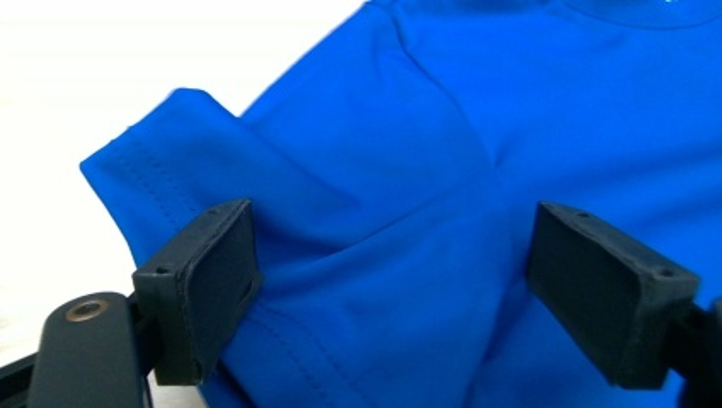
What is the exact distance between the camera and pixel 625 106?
0.150 m

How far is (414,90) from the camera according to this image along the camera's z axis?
0.135m

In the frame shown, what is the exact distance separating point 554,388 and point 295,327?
0.066m

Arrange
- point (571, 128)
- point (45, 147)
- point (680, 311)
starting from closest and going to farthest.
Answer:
point (680, 311)
point (45, 147)
point (571, 128)

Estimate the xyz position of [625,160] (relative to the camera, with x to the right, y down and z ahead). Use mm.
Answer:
(95, -16, 132)

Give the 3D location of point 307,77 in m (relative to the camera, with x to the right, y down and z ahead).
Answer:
(-0.019, -0.045, 0.130)

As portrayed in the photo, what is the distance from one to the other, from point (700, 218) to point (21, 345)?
0.204m

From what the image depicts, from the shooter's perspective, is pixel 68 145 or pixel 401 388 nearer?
pixel 401 388

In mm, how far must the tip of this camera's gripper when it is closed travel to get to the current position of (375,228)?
12

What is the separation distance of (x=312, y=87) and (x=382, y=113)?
0.026 m

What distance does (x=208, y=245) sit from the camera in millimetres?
71

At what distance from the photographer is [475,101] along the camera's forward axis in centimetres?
14.0

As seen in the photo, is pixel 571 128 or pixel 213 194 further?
pixel 571 128

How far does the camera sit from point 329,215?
10.3 centimetres

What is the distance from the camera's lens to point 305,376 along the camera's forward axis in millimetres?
84

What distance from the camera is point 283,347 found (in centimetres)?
8.6

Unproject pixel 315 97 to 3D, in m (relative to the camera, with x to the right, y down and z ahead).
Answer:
(-0.015, -0.036, 0.125)

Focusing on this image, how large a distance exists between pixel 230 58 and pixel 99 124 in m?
0.050

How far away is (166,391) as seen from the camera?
0.079m

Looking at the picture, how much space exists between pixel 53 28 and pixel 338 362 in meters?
0.155

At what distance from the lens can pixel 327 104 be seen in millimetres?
124

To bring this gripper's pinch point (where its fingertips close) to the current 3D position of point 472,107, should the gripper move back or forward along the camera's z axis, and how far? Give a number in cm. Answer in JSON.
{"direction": "forward", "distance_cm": 2.4}

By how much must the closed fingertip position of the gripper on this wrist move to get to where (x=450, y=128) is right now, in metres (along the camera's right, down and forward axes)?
(0.021, -0.034, 0.014)

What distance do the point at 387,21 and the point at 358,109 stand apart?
0.056 metres

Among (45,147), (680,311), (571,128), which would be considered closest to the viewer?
(680,311)

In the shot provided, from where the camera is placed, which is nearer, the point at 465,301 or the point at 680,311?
the point at 680,311

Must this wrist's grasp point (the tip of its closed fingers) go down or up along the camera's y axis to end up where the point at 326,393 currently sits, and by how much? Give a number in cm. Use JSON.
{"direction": "down", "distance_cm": 3.6}
